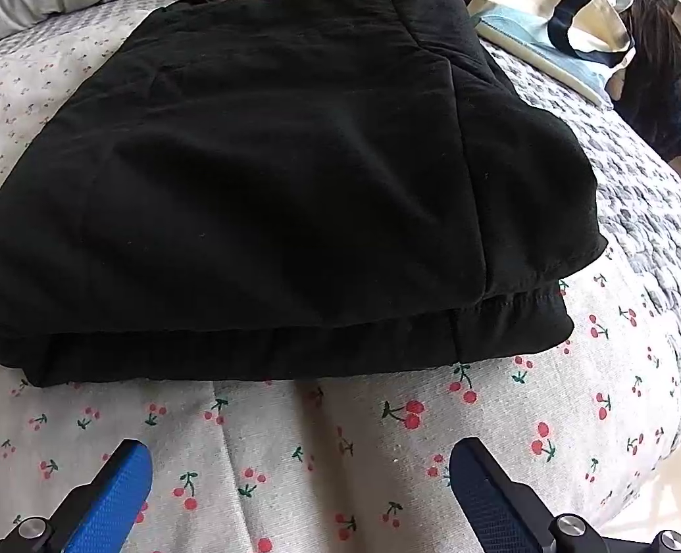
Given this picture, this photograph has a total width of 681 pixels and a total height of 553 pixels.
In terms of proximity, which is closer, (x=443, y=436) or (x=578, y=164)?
(x=578, y=164)

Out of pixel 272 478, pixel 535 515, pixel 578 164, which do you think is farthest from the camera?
pixel 272 478

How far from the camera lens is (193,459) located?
155 mm

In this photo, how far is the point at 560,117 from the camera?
35.3cm

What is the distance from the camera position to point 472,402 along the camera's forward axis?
165 millimetres

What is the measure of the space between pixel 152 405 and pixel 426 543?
5.38 inches

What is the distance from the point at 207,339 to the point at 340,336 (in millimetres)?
55

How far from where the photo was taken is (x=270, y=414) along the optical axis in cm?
17.1

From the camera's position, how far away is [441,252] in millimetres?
124

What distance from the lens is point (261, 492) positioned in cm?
15.0

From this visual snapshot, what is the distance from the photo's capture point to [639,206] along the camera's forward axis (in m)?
0.284

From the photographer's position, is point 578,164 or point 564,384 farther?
point 564,384

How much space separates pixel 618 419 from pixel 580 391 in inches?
1.21

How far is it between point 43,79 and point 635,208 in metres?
0.638

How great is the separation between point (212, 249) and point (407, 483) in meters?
0.118

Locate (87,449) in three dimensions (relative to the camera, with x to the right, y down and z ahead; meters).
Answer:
(-0.118, 0.079, 0.150)

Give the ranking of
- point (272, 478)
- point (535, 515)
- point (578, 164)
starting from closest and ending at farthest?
point (535, 515)
point (578, 164)
point (272, 478)

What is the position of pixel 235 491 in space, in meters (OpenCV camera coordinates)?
(-0.043, 0.090, 0.149)

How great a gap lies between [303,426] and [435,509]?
0.069m

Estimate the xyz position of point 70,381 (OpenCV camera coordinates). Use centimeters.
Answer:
(-13.0, 4.8, 15.9)

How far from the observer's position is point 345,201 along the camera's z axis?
0.419 feet

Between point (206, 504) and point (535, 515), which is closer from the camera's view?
point (535, 515)

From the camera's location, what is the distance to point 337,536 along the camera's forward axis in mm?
142
